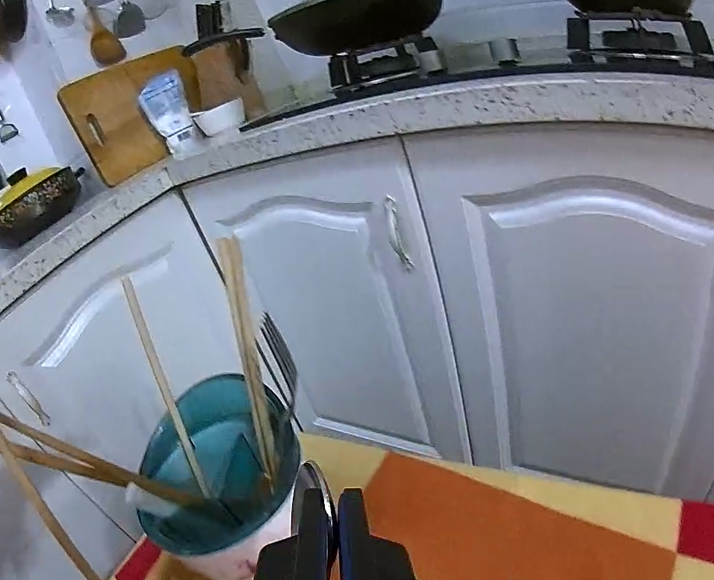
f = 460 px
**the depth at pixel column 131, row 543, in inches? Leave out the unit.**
27.1

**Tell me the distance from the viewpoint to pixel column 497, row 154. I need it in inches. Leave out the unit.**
18.9

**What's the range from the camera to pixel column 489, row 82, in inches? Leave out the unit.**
17.2

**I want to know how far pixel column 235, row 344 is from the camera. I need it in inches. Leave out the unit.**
36.0

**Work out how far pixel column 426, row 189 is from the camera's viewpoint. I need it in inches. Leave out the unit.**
21.9

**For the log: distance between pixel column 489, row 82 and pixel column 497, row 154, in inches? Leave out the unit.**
3.2

